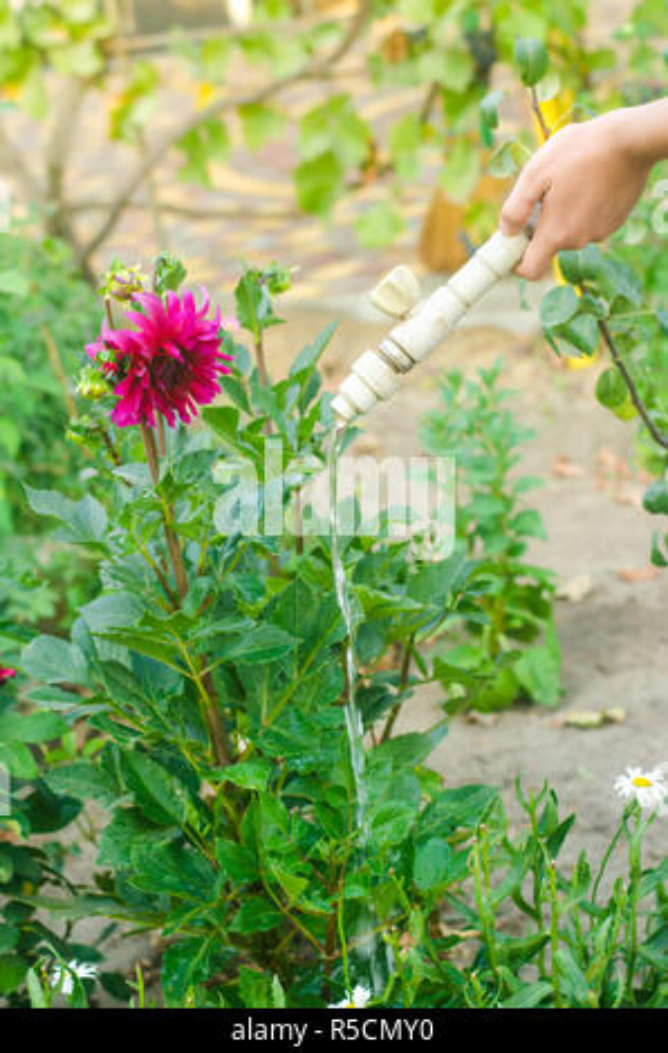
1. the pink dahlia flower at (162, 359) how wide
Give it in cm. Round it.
Approx. 10 centimetres
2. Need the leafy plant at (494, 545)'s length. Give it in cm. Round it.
Approx. 34 centimetres
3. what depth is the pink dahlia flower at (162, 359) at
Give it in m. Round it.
Approx. 1.15 metres
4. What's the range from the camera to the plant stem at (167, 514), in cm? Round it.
Approx. 119 centimetres
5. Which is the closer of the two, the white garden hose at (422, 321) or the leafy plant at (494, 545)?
The white garden hose
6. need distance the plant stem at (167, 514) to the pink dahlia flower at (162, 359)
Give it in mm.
Approx. 111 millimetres
